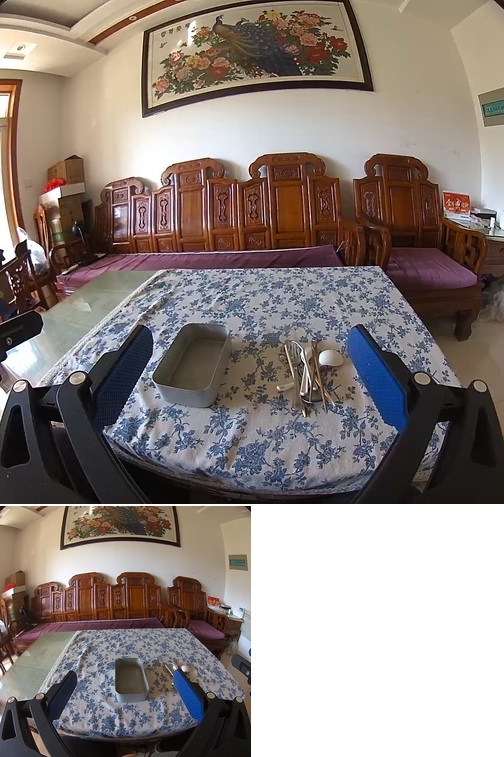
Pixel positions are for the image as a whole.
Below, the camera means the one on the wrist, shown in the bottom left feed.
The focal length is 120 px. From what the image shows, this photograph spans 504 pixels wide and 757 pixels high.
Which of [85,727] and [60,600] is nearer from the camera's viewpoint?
[85,727]

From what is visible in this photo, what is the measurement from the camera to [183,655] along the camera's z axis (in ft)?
2.14

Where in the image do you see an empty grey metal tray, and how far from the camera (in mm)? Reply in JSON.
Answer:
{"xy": [131, 679], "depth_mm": 497}

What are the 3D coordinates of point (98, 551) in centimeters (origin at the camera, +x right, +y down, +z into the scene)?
(-37.6, -115.4, 139.4)

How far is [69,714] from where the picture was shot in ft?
1.04

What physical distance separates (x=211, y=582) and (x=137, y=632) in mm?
1756

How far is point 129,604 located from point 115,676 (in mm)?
1277

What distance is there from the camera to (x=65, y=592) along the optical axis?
5.086ft

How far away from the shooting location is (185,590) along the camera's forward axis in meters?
1.56

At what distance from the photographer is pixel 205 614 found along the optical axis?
62.57 inches

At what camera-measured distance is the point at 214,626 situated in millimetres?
1371

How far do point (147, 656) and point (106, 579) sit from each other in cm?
132.4

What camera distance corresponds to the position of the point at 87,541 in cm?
130.0

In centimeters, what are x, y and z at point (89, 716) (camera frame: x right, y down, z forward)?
(-12.5, 29.1, 32.2)

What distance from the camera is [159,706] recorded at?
359mm

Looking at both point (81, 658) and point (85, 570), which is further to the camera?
point (85, 570)

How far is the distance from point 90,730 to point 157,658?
1.651 ft

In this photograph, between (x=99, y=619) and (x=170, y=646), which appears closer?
(x=170, y=646)

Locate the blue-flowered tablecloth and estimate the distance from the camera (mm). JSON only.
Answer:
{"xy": [135, 647], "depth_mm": 747}
